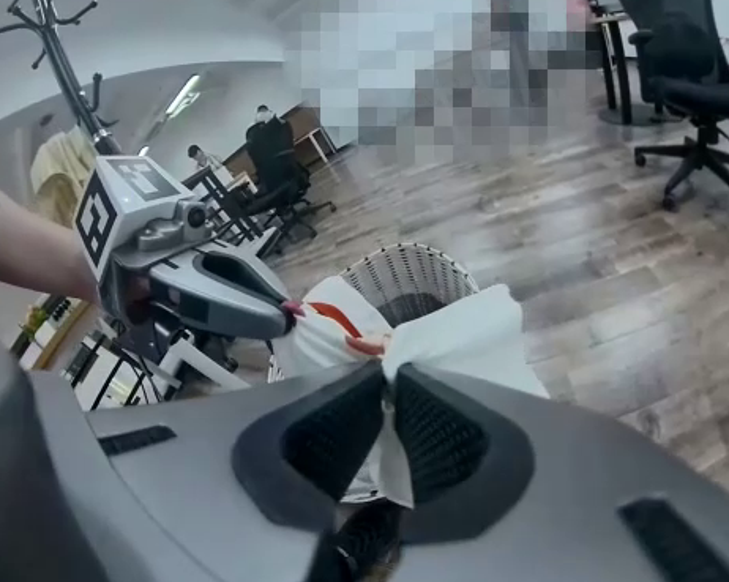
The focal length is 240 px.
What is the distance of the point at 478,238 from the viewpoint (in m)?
0.95

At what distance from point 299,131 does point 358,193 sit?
383.7 centimetres

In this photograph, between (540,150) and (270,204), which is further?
(270,204)

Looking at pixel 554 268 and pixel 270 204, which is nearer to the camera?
pixel 554 268

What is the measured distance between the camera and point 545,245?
0.73m

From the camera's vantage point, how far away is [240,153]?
17.122 feet

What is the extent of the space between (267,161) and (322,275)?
142.0cm

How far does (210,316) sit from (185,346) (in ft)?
2.63

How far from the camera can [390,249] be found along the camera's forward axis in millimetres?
501

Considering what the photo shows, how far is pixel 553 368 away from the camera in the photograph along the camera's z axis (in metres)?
0.52

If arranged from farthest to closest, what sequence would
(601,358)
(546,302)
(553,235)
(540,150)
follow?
(540,150)
(553,235)
(546,302)
(601,358)

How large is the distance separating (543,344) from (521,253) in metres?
0.38

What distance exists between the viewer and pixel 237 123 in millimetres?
4428

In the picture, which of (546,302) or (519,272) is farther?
(519,272)

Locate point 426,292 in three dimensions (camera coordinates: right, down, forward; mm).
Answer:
(145, 6, 549)

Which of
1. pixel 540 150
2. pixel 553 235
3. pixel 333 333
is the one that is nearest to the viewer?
pixel 333 333

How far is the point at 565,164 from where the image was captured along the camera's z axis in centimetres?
90.7

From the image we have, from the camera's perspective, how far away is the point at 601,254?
0.57 m

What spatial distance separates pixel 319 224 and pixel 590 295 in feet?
6.40

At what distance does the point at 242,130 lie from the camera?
180.22 inches

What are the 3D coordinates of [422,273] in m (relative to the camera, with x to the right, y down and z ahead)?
(0.125, -0.036, 0.509)

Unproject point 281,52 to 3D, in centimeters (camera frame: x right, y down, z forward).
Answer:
(-161.9, -409.3, 289.2)

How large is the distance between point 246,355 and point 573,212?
1.72 m
